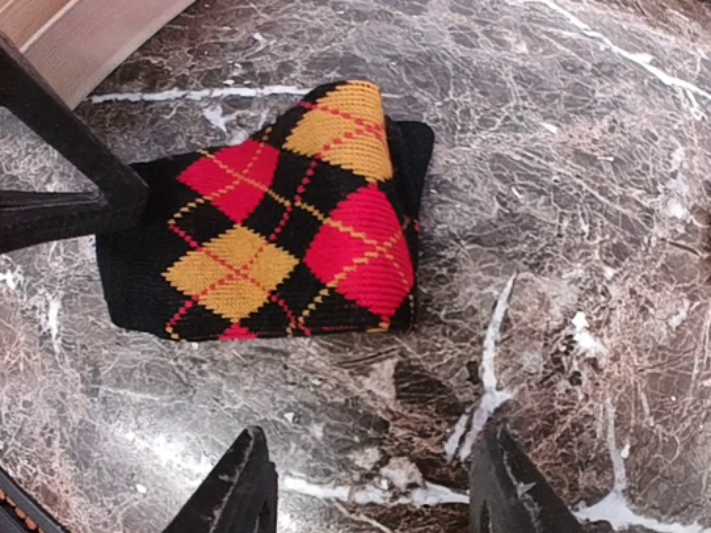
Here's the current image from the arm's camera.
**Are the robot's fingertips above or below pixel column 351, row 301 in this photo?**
Below

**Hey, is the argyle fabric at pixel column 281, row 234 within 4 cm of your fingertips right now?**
No

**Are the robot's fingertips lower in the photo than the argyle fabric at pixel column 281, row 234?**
Yes

